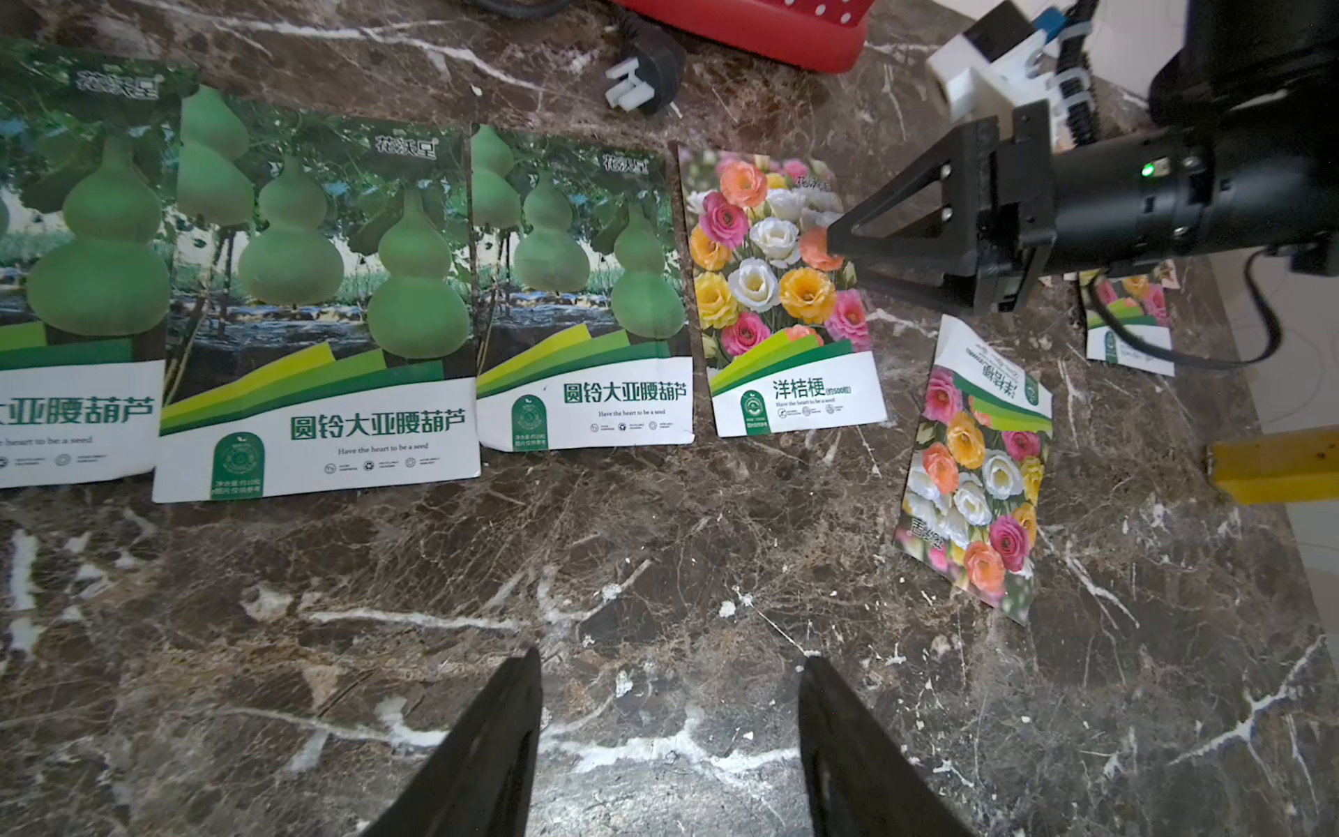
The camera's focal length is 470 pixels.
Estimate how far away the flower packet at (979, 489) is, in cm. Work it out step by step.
Real size ≈ 16.9 cm
Edge pixels: (959, 587), (1008, 360)
Size in the image = √((1008 - 959)² + (587 - 360)²) = 232 px
Depth = focal length · real size / size in the image = 470 · 16.9 / 232 = 34.2 cm
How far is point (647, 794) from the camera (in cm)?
21.5
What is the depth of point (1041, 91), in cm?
25.3
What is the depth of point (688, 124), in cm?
30.7
